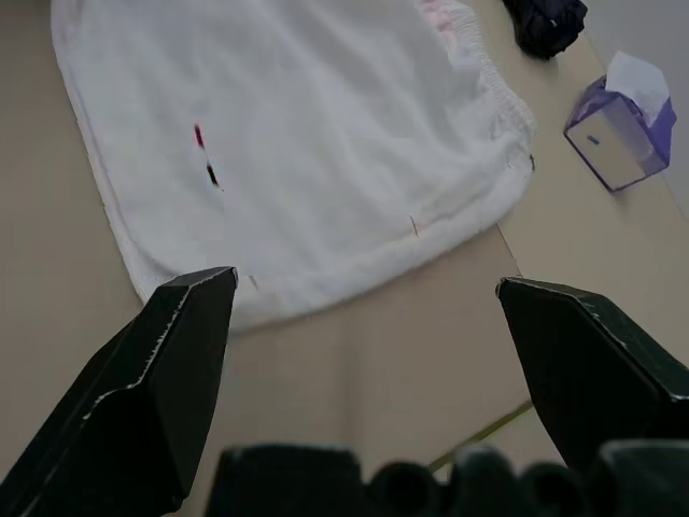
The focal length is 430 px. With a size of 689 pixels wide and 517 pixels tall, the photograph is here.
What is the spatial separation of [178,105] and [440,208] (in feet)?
0.581

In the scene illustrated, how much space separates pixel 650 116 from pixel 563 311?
45.4 cm

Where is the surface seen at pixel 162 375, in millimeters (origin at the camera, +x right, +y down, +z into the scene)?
(-25, 17, 60)

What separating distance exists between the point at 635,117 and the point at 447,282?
29.7 centimetres

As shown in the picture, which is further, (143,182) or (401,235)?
(401,235)

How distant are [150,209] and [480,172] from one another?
0.812ft

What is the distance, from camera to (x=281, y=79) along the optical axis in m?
0.245

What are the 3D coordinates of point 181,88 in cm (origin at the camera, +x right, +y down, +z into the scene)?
(-7.8, -8.4, 21.1)

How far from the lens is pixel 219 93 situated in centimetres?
22.0

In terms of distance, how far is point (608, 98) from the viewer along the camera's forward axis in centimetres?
41.1

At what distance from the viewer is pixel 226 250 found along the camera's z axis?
19.8cm

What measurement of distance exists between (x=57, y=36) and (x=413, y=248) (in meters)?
0.214

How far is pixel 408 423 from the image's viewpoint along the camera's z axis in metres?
0.226

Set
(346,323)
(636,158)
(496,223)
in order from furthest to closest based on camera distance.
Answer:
(636,158) → (496,223) → (346,323)

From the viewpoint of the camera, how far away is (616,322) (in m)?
0.067

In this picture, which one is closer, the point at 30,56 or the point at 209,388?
the point at 209,388

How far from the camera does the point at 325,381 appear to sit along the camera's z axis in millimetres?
209

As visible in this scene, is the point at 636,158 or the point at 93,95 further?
the point at 636,158

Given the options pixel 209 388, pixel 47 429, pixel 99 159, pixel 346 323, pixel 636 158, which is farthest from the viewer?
pixel 636 158

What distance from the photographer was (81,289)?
163 millimetres

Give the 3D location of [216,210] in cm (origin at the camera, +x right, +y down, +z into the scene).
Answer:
(-5.7, -2.1, 19.8)

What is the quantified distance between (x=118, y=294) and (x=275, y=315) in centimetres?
6.9

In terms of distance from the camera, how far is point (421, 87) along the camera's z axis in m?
0.316
